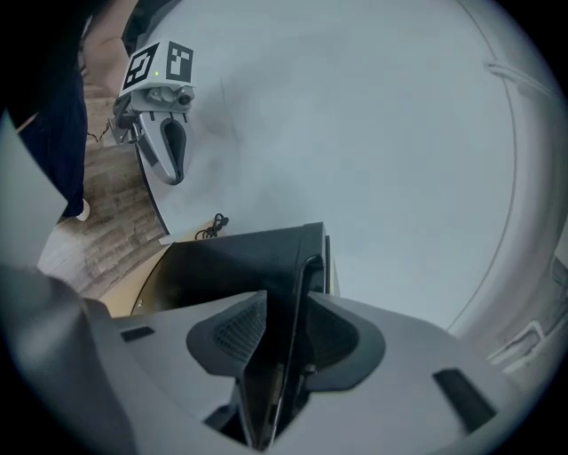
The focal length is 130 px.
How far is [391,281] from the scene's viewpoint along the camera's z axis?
48.3 cm

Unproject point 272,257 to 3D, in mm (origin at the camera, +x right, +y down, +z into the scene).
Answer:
(-17, 37, 161)

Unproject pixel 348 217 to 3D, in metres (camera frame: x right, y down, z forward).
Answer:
(0.210, -0.035, 0.431)

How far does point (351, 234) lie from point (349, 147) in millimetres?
288

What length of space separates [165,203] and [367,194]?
3.741ft

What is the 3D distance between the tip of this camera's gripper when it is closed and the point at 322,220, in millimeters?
390

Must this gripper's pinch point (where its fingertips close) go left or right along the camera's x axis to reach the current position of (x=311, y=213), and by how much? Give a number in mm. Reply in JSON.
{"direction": "right", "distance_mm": 94}

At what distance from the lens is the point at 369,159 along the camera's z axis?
1.091 feet

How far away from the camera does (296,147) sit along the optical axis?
14.97 inches

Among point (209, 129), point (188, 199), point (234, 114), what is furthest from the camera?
point (188, 199)

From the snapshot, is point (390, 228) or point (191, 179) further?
point (191, 179)

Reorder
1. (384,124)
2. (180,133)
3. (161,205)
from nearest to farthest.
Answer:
(180,133)
(384,124)
(161,205)

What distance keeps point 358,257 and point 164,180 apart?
1.942ft

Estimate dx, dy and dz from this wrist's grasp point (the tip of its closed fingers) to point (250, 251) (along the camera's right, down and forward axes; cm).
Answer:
(-4.3, -1.8, 7.8)

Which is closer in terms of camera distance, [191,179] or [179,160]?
[179,160]

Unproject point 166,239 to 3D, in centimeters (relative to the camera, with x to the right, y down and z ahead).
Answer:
(-90.8, 9.1, 81.3)

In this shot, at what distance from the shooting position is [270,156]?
41.7 cm

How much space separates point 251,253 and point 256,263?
2.2 centimetres

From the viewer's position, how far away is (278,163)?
1.378 feet

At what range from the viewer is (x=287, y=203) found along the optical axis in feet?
1.561

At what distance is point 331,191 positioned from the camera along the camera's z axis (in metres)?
0.411

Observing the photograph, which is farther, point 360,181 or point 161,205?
point 161,205

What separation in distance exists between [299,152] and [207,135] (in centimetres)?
39.8

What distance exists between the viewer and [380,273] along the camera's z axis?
485mm

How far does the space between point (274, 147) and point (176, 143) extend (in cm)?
31.2

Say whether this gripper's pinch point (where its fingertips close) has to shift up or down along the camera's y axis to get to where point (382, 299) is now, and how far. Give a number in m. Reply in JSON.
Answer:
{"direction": "down", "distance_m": 0.314}

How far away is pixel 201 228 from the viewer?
51.7cm
